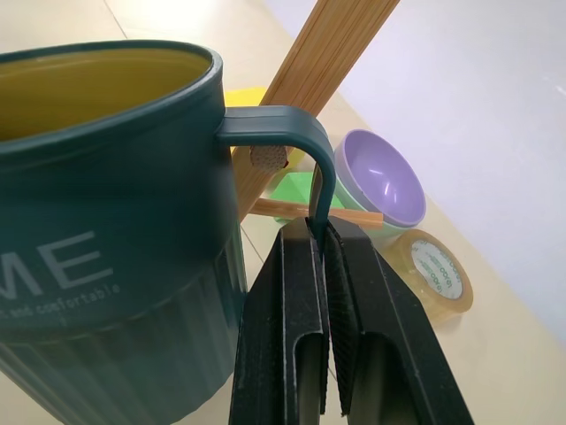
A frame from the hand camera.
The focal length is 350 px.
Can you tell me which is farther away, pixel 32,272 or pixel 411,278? pixel 411,278
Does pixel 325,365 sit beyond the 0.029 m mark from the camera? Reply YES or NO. YES.
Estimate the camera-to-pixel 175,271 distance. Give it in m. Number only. 0.080
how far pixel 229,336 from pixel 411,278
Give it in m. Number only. 0.282
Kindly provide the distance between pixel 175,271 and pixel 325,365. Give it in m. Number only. 0.039
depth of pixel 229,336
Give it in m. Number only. 0.111
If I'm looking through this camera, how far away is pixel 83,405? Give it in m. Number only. 0.095
